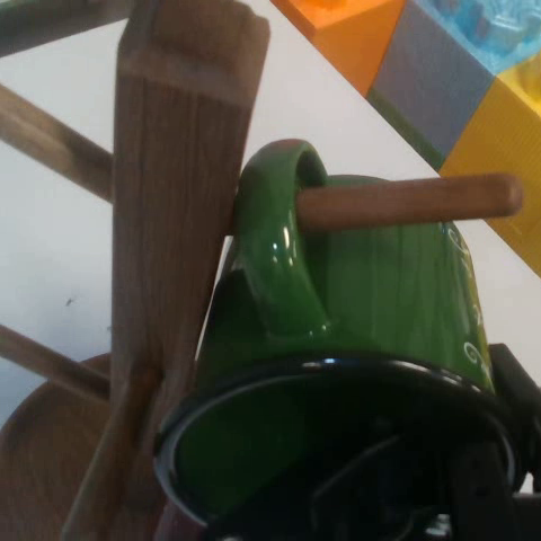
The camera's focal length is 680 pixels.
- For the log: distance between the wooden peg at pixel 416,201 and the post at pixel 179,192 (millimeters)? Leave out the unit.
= 46
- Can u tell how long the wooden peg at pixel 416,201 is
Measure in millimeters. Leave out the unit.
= 46
